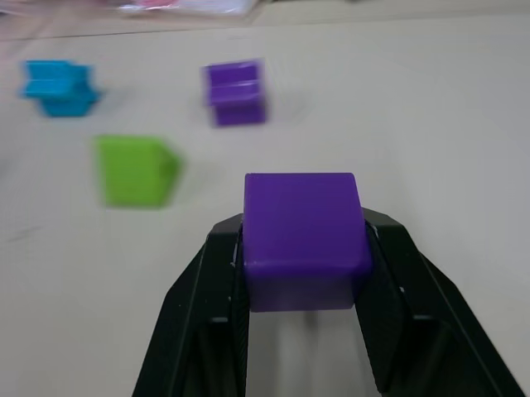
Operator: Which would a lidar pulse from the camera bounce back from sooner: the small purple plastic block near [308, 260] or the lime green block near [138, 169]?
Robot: the small purple plastic block
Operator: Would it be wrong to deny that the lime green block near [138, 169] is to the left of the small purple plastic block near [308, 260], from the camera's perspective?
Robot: yes
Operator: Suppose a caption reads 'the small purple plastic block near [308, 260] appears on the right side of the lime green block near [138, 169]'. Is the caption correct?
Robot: yes
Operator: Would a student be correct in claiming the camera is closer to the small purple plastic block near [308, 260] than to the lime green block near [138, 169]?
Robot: yes
